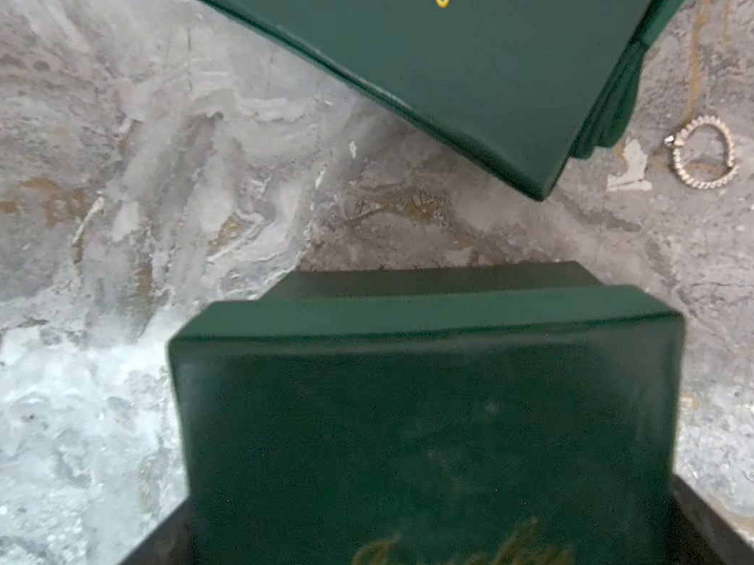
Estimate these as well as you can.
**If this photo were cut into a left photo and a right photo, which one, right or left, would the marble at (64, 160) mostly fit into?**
Left.

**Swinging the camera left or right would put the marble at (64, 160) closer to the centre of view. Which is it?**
Left.

